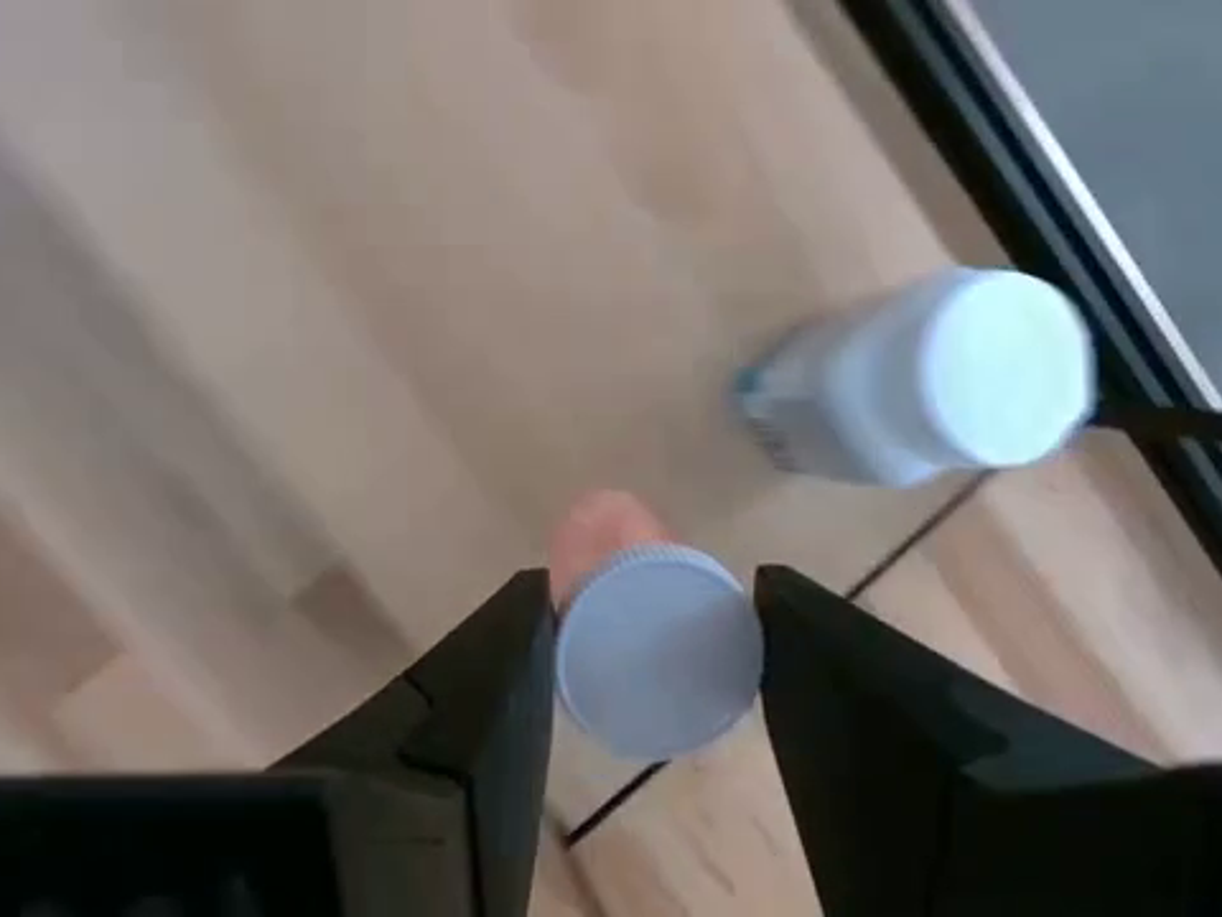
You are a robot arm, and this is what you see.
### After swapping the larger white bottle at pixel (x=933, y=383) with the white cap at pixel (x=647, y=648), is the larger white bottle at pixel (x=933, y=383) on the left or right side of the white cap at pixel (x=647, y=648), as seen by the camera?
left

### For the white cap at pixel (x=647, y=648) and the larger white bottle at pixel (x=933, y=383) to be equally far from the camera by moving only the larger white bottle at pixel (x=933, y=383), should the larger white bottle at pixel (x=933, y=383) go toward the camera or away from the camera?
toward the camera

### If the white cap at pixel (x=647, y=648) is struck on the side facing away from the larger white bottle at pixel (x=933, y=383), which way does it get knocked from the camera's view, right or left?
right

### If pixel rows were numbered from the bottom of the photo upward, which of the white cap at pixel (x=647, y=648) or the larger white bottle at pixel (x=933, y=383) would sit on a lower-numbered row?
the white cap

